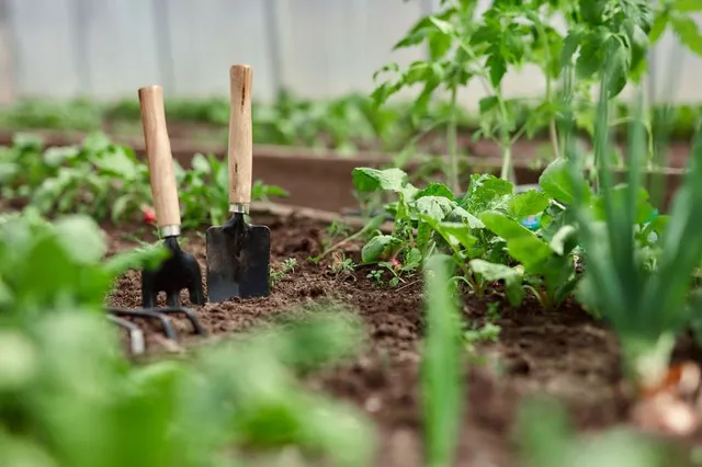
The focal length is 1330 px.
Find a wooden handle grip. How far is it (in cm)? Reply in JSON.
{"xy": [240, 137], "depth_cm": 116.1}
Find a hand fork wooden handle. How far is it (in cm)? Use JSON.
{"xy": [159, 160], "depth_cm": 110.0}
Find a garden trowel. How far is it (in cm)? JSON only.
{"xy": [239, 236], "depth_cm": 116.2}
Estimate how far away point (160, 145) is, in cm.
110.1
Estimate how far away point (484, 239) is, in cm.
107.4
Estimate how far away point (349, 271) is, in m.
1.207
